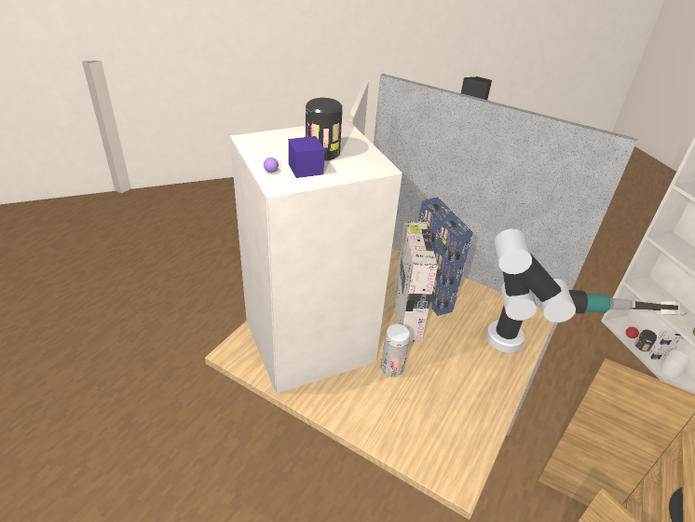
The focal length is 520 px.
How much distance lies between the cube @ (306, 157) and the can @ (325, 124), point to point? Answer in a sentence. distance from the cube @ (306, 157) to the can @ (325, 124) is roughly 0.08 meters
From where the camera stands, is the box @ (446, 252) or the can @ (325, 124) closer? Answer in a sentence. Of the box @ (446, 252) and the can @ (325, 124), the camera is closer to the can.
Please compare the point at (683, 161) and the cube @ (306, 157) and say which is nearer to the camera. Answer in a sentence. In the comparison between the point at (683, 161) and the cube @ (306, 157), the closer to the camera is the cube @ (306, 157).
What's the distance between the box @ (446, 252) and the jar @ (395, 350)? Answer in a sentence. The 3D distance between the box @ (446, 252) and the jar @ (395, 350) comes to 0.32 meters.
